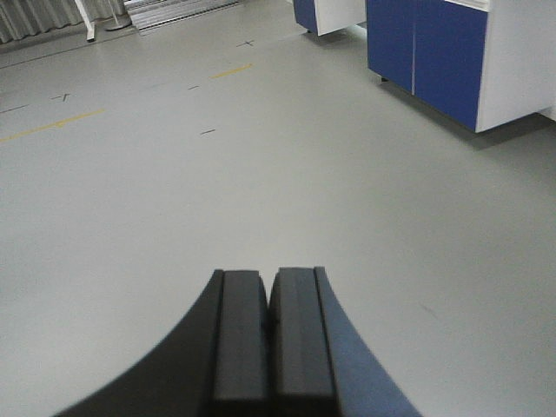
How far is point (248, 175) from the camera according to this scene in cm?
173.8

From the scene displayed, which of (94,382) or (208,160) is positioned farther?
(208,160)

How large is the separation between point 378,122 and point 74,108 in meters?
1.85

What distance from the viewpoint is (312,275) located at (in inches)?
5.17

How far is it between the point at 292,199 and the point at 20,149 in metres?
1.62

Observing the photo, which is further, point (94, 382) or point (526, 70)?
point (526, 70)

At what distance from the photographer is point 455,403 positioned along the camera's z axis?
3.024 ft

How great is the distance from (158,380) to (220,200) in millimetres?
1558

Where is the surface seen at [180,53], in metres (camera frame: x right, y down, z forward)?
(-0.642, -0.994, 3.151)

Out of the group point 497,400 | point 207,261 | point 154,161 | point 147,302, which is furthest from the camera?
point 154,161

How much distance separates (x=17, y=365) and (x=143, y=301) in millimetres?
366

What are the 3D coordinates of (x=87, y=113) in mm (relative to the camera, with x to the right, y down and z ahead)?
(-1066, -447, 2546)

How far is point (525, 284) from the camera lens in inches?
44.13

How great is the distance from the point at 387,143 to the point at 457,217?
492 mm

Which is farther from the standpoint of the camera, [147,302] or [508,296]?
[147,302]

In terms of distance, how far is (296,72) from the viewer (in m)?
2.50

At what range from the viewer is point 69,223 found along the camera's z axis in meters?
1.69

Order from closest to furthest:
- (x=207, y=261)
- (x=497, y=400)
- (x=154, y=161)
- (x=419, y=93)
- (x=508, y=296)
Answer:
1. (x=497, y=400)
2. (x=508, y=296)
3. (x=207, y=261)
4. (x=419, y=93)
5. (x=154, y=161)

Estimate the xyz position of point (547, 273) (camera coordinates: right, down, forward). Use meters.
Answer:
(0.737, 0.222, 1.137)

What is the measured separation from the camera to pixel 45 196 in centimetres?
187.8

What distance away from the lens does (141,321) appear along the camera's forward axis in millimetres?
1236

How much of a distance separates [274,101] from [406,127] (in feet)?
2.38

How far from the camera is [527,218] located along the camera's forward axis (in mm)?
1301
